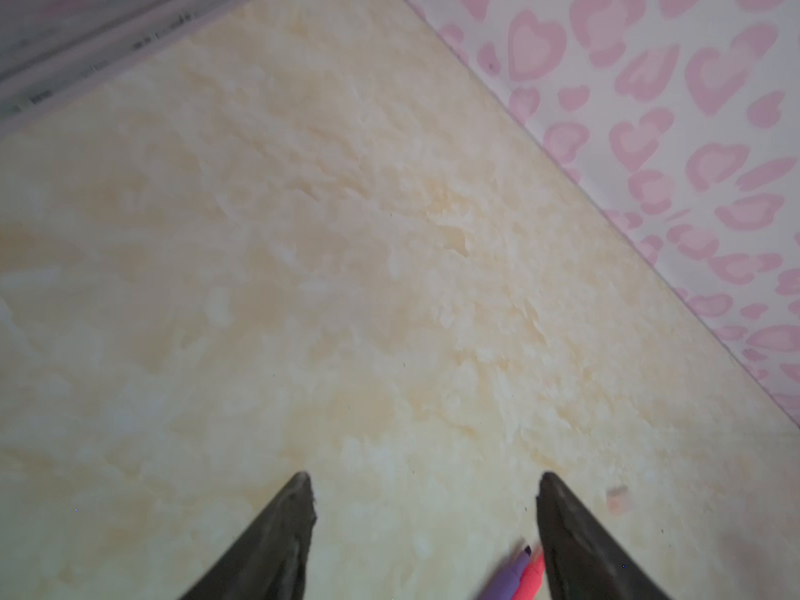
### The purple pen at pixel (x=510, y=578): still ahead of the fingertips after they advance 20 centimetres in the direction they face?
no

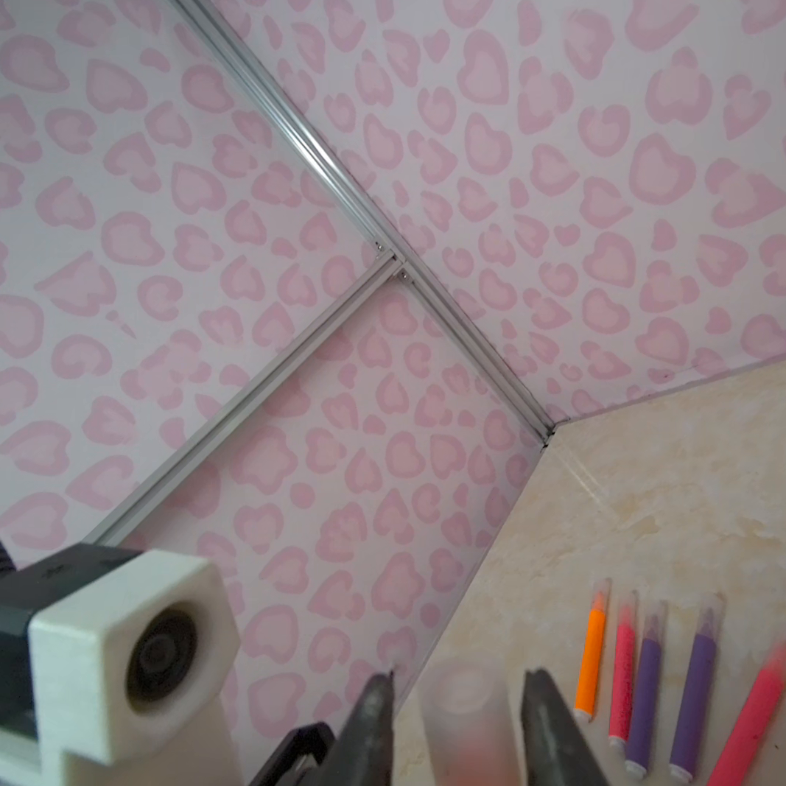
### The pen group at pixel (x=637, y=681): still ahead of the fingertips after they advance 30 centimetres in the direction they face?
no

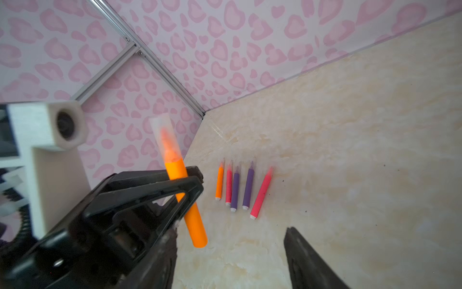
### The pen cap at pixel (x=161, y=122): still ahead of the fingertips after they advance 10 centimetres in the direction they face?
no

